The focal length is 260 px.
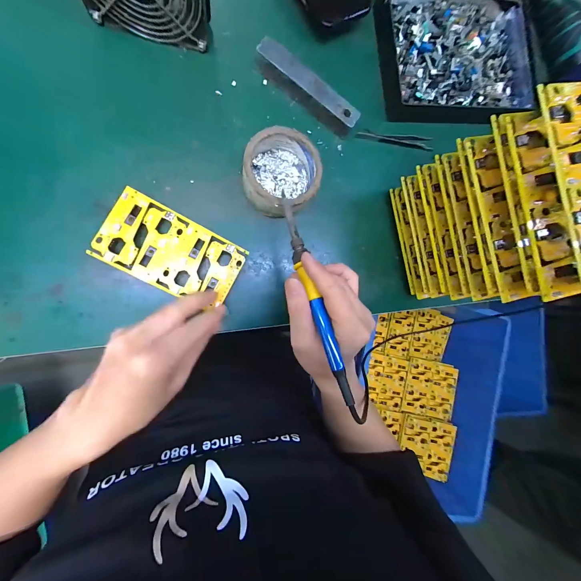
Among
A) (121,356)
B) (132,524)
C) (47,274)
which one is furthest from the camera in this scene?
(47,274)

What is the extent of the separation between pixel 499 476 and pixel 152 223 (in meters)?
1.054

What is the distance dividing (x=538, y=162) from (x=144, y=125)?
37.2 cm

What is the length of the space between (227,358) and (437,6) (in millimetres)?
549

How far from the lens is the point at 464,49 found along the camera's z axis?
350mm

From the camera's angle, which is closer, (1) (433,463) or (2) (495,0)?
(2) (495,0)

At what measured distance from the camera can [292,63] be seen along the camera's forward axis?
303 millimetres

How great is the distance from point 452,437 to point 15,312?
0.909 m

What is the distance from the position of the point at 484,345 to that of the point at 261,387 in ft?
2.325

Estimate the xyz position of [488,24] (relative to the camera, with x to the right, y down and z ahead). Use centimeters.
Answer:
(28.2, -38.0, 37.6)

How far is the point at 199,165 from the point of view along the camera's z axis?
11.99 inches

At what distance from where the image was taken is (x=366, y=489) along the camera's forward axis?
272mm

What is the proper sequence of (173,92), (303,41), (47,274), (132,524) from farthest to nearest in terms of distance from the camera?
(303,41)
(173,92)
(47,274)
(132,524)

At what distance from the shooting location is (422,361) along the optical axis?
71.9 centimetres

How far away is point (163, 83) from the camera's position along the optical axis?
298 millimetres

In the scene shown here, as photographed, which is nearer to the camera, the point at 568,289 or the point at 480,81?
the point at 568,289

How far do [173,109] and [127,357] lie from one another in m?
0.280

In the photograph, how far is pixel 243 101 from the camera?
1.047 ft

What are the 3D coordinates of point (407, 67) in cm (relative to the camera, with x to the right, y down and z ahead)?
(15.7, -29.8, 35.2)

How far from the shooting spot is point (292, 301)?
0.809 ft

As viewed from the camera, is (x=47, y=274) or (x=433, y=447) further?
(x=433, y=447)

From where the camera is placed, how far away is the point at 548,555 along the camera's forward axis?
0.705 metres

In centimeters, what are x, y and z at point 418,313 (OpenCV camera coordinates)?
(36.2, 6.6, 74.3)
